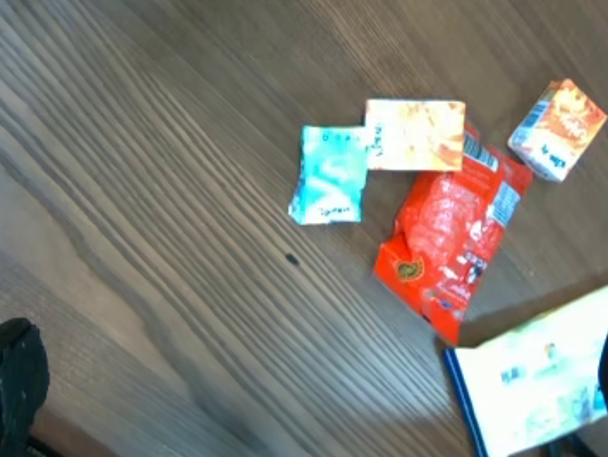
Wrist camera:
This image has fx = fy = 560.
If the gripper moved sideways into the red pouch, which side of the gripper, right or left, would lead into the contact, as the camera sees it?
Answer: right
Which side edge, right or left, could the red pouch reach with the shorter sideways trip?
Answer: right
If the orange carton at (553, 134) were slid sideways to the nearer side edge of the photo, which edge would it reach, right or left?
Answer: right
